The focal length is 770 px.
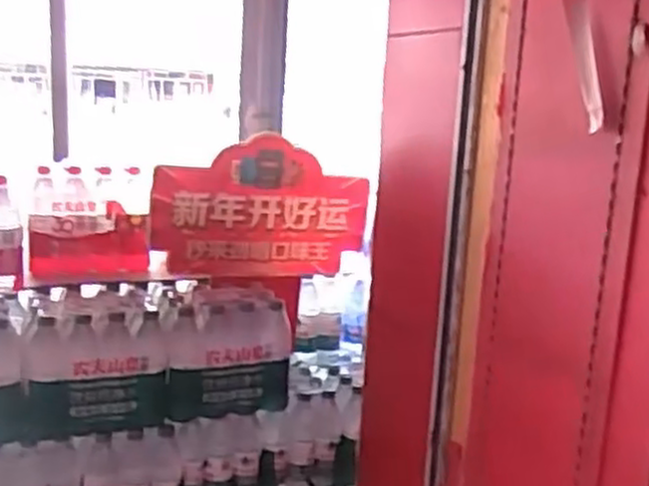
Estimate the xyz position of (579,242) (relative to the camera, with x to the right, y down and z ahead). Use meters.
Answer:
(0.362, -0.001, 1.107)

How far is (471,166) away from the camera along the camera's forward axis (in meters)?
1.235

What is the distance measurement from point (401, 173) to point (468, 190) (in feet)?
0.992

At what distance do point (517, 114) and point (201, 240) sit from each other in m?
0.645

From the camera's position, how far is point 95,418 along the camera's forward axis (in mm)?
1320

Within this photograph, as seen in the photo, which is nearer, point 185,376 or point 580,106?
point 580,106

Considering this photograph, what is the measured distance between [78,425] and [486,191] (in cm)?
79.0

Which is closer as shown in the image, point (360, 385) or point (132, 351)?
point (132, 351)

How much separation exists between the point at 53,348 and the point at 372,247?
0.672m

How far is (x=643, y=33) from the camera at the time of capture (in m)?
0.958

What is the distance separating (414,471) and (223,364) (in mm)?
555

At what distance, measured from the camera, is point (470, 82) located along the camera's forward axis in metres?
1.228

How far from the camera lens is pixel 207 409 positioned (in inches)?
55.45

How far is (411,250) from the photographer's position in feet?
5.154

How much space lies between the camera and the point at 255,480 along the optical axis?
1.520 meters

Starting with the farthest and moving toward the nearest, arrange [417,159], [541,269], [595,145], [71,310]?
[417,159] > [71,310] > [541,269] > [595,145]

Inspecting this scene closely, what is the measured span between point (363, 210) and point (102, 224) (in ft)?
1.734

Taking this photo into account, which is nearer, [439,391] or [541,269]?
[541,269]

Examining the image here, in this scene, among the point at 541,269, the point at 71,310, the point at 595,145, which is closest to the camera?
the point at 595,145

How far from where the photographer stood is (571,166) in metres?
1.058

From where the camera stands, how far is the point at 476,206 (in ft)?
4.010

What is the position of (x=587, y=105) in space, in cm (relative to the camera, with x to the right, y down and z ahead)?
(34.0, -17.9, 100.9)

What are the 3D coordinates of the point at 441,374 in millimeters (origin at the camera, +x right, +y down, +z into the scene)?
(202, 229, 1342)
